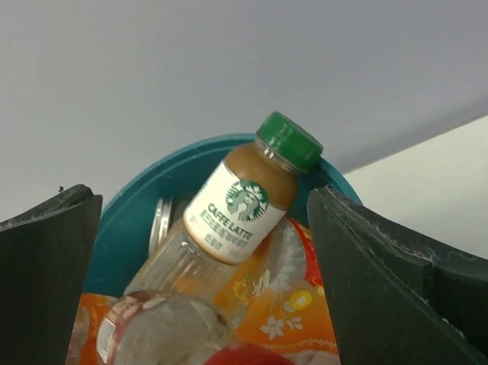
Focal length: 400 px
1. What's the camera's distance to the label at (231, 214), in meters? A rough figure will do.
0.24 m
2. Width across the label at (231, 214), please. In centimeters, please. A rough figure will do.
5 cm
